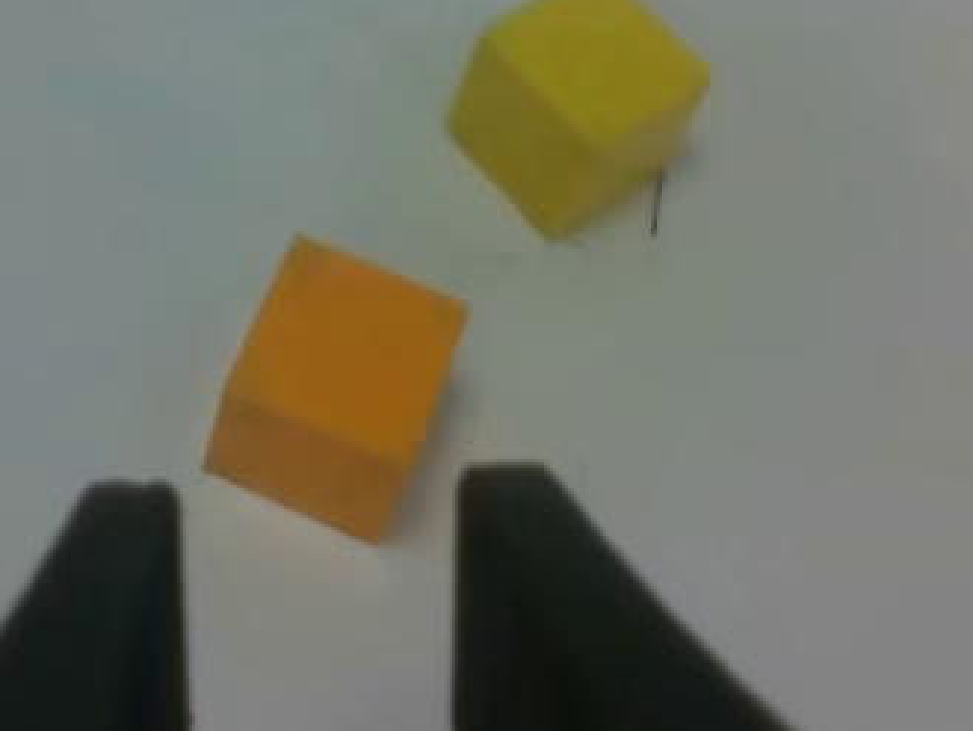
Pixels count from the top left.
Spin the picture half a turn in its own plane. Which side of the orange cube at (341, 386) is the yellow cube at (578, 102) on then, left or right?
=> Left
Dragging the mouse pointer from the yellow cube at (578, 102) to the orange cube at (341, 386) in this image, which way would it move, left or right?
=> Left
